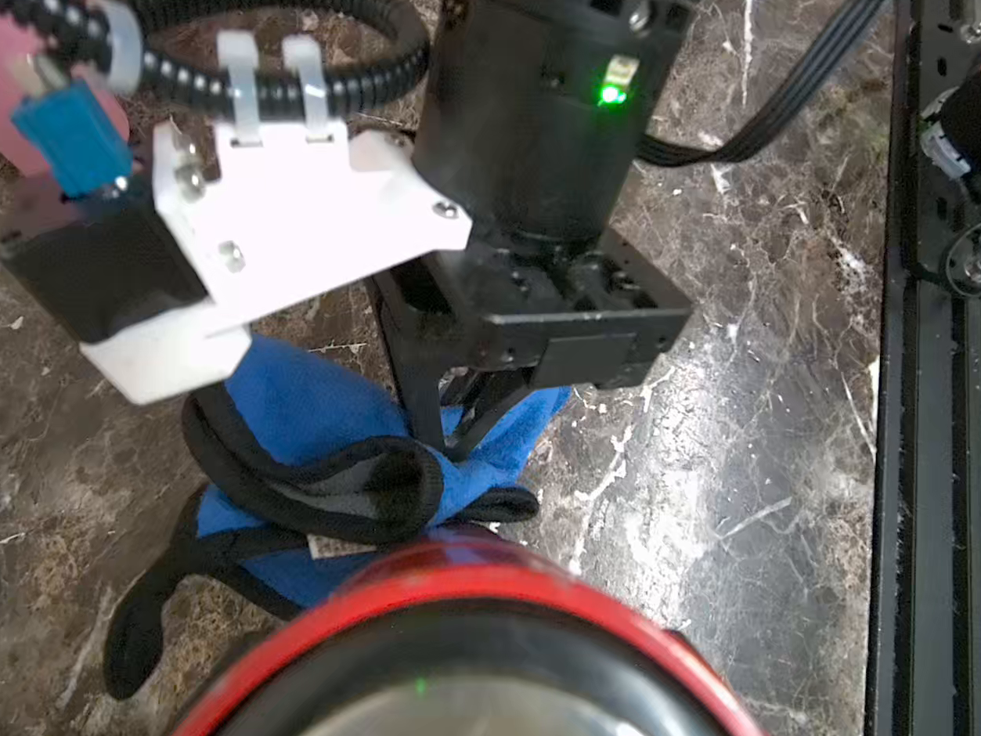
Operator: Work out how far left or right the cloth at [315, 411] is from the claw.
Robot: 5.3 cm left, approximately.
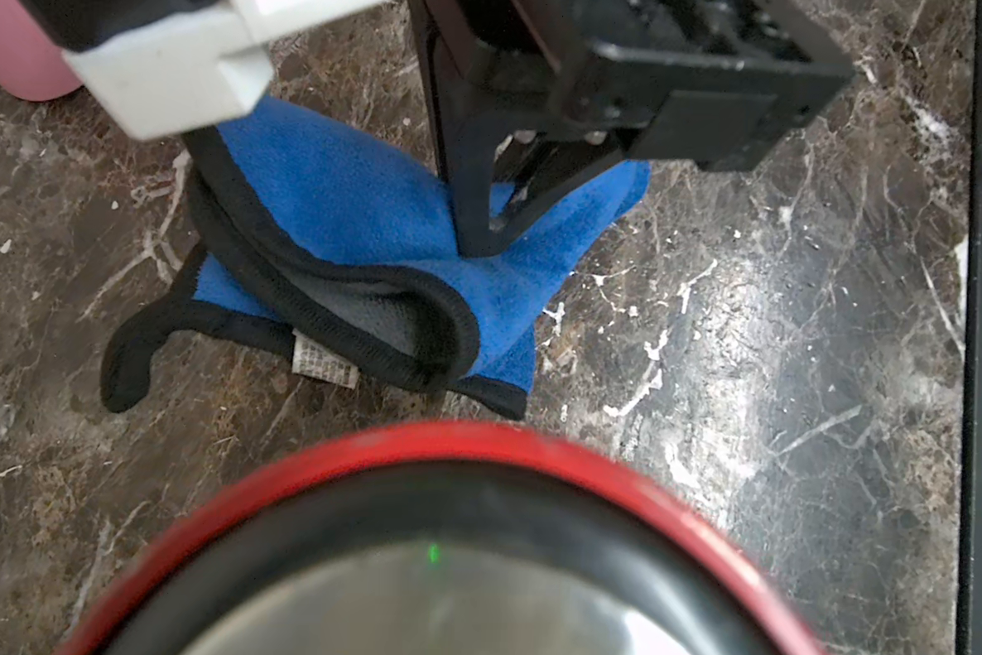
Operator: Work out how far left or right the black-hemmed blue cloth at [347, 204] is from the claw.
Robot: 3.1 cm left, approximately.
